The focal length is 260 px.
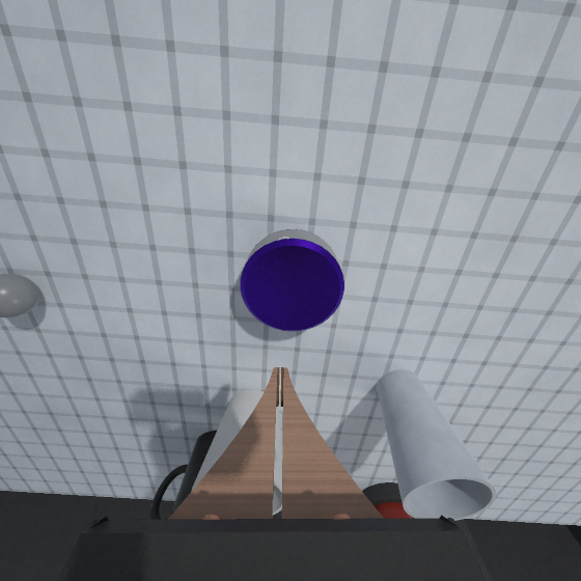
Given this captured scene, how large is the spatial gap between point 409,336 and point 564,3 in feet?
0.823

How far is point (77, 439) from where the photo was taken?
1.199 ft

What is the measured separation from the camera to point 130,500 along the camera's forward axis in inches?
78.78

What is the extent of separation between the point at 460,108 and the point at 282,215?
143 millimetres

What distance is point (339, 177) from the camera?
20.1cm

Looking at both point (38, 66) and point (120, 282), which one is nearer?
point (38, 66)

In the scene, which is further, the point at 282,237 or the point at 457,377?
the point at 457,377

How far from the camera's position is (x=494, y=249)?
22.6 centimetres

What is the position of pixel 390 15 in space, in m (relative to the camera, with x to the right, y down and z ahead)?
(0.061, -0.167, 0.158)

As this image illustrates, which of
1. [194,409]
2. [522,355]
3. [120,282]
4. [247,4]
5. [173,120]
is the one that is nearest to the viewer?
[247,4]

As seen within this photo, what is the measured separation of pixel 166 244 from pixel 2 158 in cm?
13.0

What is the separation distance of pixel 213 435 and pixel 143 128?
346mm

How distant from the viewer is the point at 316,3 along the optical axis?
156mm

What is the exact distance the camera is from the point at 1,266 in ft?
0.793

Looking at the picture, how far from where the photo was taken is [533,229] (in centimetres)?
21.7

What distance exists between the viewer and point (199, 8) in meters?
0.158

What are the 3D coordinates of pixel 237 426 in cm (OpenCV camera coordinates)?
(-5.4, 13.8, 26.3)
